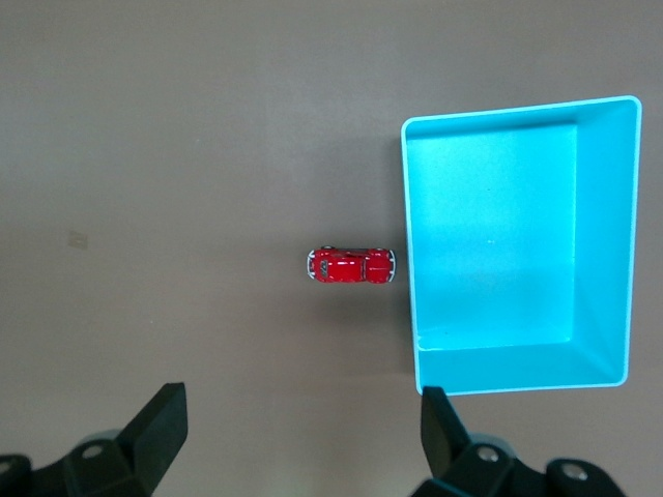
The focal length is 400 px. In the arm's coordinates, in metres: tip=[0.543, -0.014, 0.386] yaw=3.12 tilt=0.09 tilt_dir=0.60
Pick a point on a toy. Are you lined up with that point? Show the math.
Toy: at (351, 265)
Going straight down, the gripper lands at: (342, 248)
Offset right in the picture ≈ 0.011 m
Offset up in the picture ≈ -0.018 m
Picture right, in the arm's axes = (cos(yaw), sin(yaw)) = (cos(3.12), sin(3.12)) = (-1.000, 0.022)
Picture up, in the arm's axes = (-sin(yaw), cos(yaw)) = (-0.022, -1.000)
Move = offset right × picture right + offset up × picture up = 0.011 × (-1.000, 0.022) + (-0.018) × (-0.022, -1.000) = (-0.011, 0.018) m
Target = tip + move = (0.543, -0.014) + (-0.011, 0.018) = (0.532, 0.004) m
Distance to move = √((-0.011)² + 0.018²) = 0.021 m
Lined up (within 0.02 m)? 0.021 ≥ 0.02, so no
